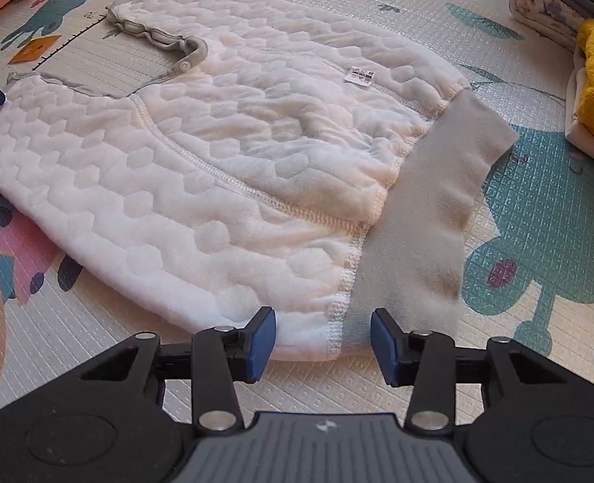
(1) Please give distance of point [557, 479] from point [169, 139]. (Unit: inches) Number only.
Solution: 10.2
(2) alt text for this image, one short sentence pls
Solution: A robot gripper reaches over a pale quilted garment with grey trim, laid on a colourful patterned mat.
(3) how far is it the play mat seen at [547, 316] to point [330, 290]
(Unit: inches) Number only.
Solution: 5.3
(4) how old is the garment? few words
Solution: Can't tell from the photo.
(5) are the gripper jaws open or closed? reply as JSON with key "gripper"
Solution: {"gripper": "open"}
(6) What is the depth value of point [330, 290] (inches)? Number only.
Solution: 7.1
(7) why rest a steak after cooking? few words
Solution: So it keeps more of its juices.
(8) Which of these two is further from the camera: the play mat seen at [547, 316], point [557, 479]?
Solution: play mat seen at [547, 316]
